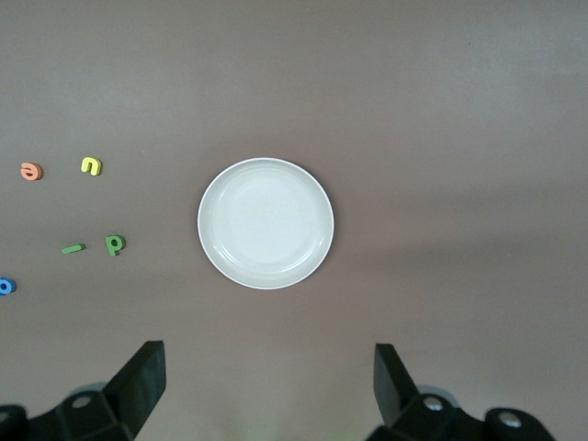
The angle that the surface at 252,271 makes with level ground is 20°.
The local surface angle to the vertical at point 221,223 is 77°.
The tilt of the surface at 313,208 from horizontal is 22°.
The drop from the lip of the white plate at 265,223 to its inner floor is 1.8 centimeters.
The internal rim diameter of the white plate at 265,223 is 18.7 centimeters.
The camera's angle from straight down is 14°.
